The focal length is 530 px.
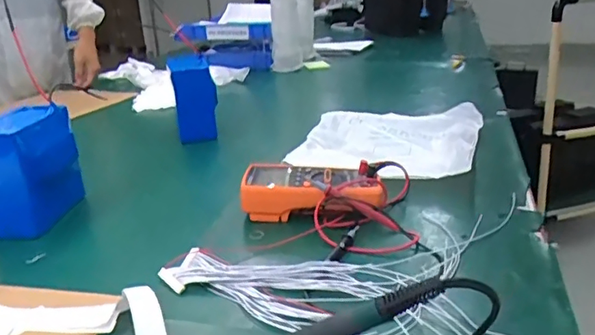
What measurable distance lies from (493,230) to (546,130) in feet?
4.34

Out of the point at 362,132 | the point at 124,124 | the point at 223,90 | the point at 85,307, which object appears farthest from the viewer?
the point at 223,90

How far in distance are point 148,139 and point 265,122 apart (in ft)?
0.93

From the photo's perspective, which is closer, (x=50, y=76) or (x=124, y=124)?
(x=124, y=124)

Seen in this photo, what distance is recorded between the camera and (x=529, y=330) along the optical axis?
0.47 m

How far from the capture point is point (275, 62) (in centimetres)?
146.2

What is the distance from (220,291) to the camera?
549mm

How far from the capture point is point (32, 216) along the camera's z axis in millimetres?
674

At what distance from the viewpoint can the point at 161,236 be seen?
729mm

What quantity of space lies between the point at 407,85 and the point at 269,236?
0.86 metres

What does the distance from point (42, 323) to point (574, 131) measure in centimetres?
167.9

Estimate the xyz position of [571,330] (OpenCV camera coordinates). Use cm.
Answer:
(23.5, 14.0, 45.8)

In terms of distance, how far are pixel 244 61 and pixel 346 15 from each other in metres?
0.85

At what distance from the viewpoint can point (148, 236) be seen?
2.400ft

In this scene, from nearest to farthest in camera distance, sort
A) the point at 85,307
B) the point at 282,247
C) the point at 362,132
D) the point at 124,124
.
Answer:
the point at 85,307, the point at 282,247, the point at 362,132, the point at 124,124

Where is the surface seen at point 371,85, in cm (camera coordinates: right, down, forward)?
(20.7, -22.9, 148.7)

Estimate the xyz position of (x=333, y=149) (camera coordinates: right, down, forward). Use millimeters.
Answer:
(59, -30, 885)

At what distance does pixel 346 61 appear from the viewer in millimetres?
1555

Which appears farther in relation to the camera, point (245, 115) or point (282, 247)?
point (245, 115)

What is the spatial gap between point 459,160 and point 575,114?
4.403 ft

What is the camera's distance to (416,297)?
259 mm

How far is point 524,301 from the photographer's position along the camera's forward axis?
507 millimetres

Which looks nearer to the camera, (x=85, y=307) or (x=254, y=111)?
(x=85, y=307)
